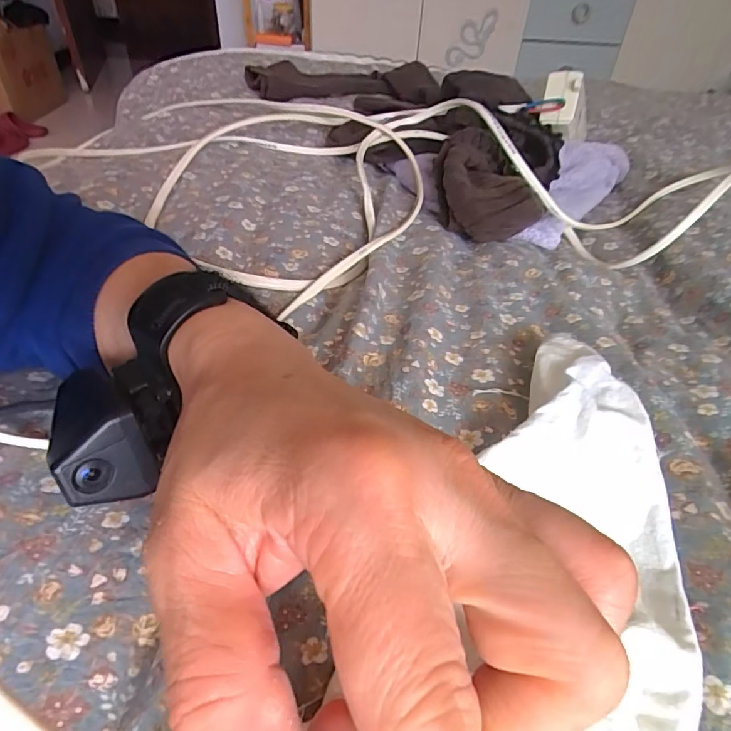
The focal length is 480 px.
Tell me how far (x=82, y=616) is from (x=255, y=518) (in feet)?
0.405

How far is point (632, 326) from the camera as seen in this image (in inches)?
13.92

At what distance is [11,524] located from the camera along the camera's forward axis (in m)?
0.194

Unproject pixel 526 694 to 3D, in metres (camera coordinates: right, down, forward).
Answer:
(0.028, 0.058, 0.083)

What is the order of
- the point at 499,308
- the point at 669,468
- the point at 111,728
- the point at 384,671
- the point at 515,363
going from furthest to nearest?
the point at 499,308 > the point at 515,363 > the point at 669,468 > the point at 111,728 > the point at 384,671

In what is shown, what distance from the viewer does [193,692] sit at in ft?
0.289

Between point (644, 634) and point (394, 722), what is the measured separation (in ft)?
0.438

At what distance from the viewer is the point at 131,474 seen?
0.167 meters

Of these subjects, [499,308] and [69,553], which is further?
[499,308]

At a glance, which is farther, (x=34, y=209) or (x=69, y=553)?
(x=34, y=209)

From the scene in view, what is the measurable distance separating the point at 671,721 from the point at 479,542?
122 millimetres

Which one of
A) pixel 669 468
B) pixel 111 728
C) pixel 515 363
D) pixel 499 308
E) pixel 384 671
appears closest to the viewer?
pixel 384 671

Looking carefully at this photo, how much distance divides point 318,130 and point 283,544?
56.9cm

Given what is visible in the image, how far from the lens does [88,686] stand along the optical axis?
15.8cm

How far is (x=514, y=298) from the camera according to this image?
353 millimetres

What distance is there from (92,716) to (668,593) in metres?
0.216

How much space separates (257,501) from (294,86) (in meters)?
0.733

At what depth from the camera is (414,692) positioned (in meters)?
0.074

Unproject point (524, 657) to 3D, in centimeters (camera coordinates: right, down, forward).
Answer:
(2.8, 5.1, 8.4)

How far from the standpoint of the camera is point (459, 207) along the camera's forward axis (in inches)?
16.01

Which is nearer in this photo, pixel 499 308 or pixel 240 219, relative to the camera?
pixel 499 308

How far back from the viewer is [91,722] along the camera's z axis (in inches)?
6.03

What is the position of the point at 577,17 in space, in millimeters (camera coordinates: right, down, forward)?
(855, -1401, 1918)
